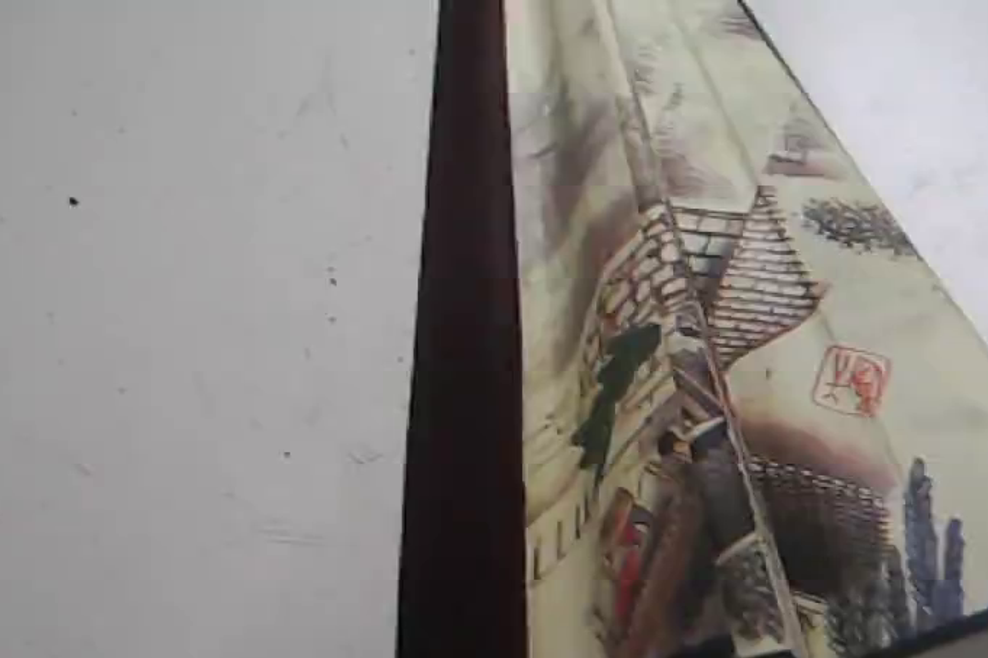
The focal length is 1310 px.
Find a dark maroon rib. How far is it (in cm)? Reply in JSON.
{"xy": [463, 654], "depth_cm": 28.2}
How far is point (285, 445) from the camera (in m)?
0.318
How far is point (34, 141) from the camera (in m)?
0.381
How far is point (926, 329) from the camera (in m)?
0.278
